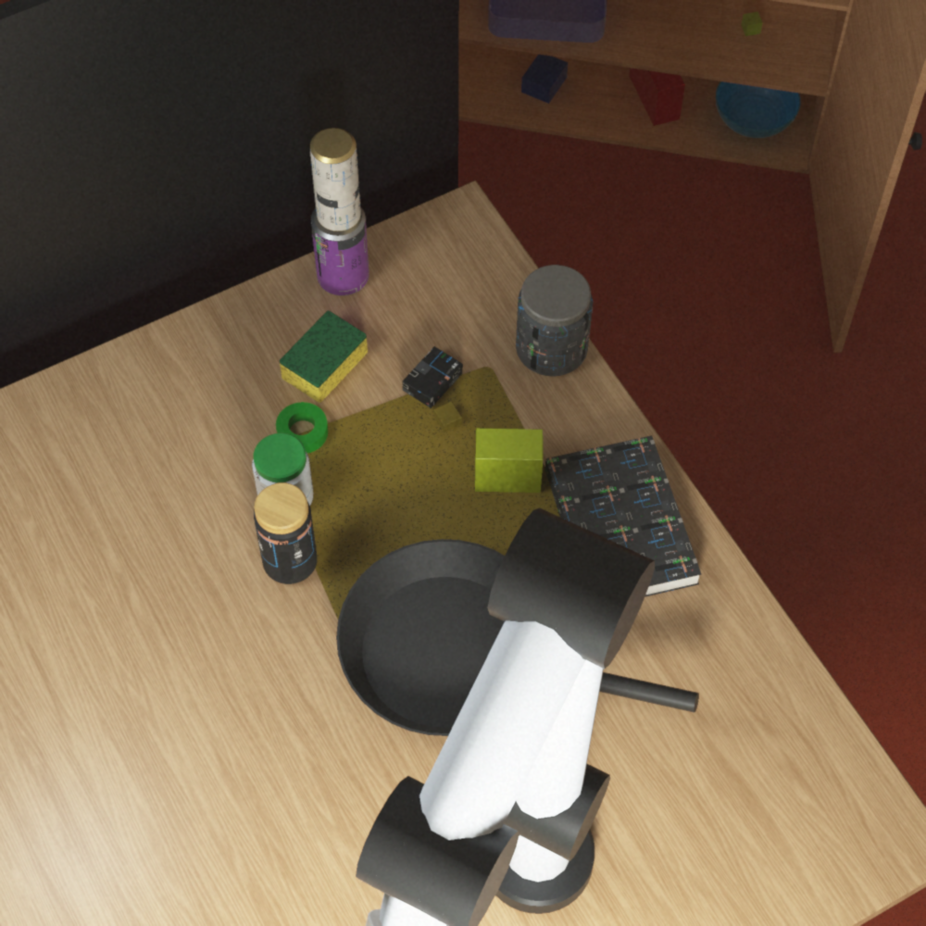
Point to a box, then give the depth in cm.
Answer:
(508,460), 214.5 cm

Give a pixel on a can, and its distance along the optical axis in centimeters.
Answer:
[341, 256], 227.9 centimeters

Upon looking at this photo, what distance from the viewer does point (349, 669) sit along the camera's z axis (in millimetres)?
2053

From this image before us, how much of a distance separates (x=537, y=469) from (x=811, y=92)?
139.7 cm

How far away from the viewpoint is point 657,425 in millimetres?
3179

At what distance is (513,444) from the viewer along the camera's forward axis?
7.065 ft

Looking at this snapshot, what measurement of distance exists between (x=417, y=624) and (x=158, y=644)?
0.29 meters

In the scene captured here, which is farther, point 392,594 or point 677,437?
point 677,437

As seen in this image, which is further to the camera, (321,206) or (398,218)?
(398,218)

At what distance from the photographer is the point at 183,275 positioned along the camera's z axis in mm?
2401

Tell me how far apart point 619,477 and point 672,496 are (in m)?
0.07

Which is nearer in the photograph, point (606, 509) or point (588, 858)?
point (588, 858)

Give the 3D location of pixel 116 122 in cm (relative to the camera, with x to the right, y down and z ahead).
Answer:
(-39.3, -38.6, 211.6)

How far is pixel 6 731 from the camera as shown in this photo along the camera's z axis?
6.738ft

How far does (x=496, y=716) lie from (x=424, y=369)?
89.7 centimetres

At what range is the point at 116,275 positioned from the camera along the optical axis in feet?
7.65

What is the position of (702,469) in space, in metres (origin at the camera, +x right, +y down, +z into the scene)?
(0.402, 0.010, 3.136)

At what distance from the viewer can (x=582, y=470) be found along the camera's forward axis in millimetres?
2194

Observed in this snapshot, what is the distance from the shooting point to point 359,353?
2.29 metres
